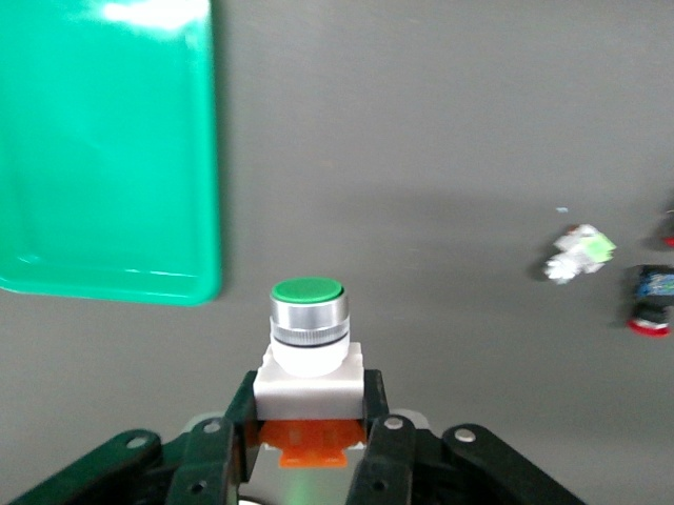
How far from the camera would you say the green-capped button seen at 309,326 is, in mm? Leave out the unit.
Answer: 131
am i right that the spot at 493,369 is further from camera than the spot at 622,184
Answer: yes
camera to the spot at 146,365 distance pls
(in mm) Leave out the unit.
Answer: 523
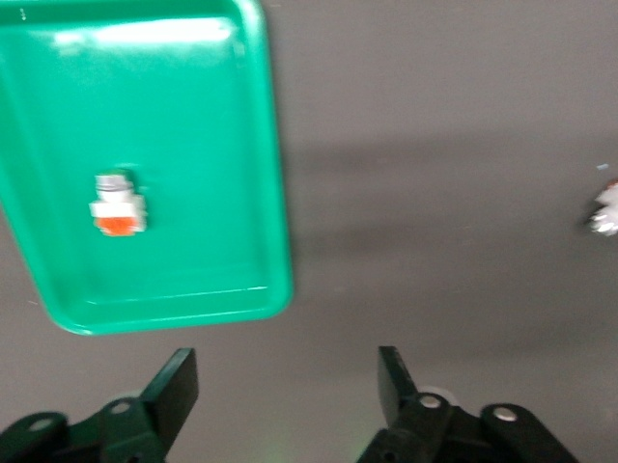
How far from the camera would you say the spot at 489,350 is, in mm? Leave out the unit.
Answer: 511
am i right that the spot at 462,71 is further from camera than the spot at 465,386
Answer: no
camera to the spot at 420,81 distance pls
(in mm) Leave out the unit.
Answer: 366
